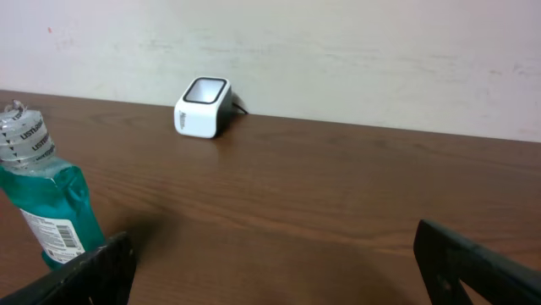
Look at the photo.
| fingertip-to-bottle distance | 193 millimeters. |
